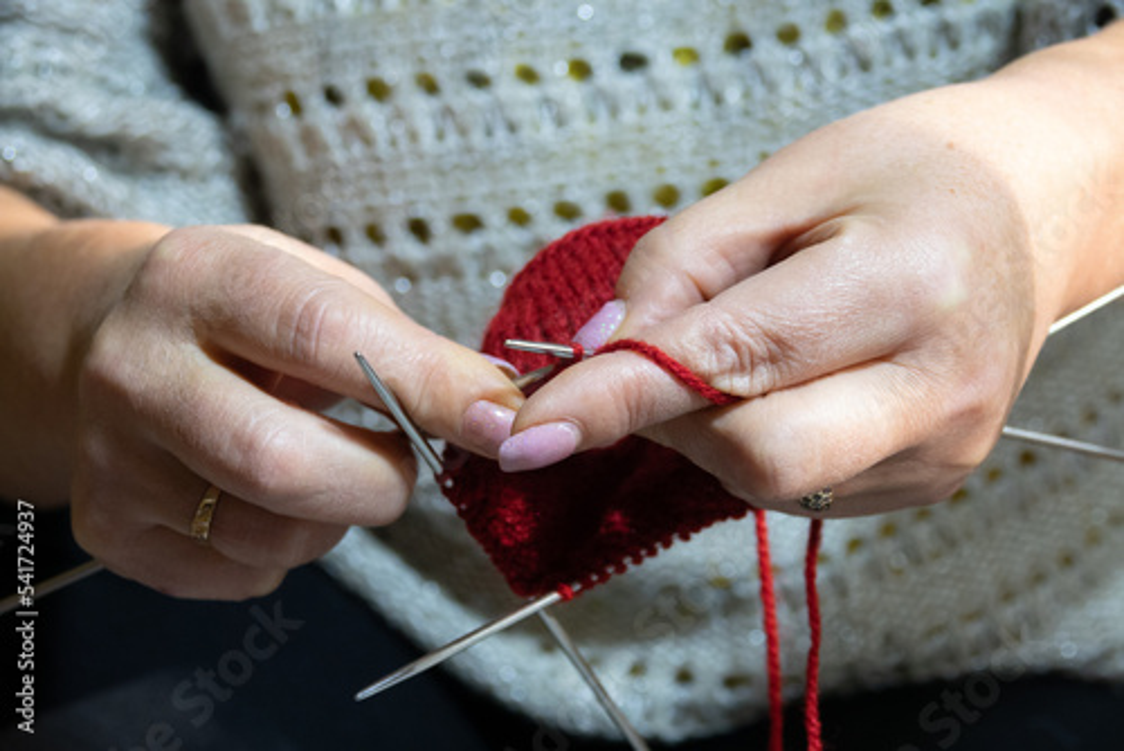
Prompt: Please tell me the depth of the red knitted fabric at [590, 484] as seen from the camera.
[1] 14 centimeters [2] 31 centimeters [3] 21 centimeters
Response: [2]

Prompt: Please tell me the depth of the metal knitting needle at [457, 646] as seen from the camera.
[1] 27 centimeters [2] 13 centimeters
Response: [1]

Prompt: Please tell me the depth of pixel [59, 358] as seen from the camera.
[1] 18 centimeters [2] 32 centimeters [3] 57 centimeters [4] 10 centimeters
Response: [2]

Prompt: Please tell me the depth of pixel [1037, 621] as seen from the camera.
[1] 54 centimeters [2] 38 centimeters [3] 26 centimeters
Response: [2]

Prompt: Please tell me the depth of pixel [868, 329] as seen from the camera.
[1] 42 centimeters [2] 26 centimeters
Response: [2]

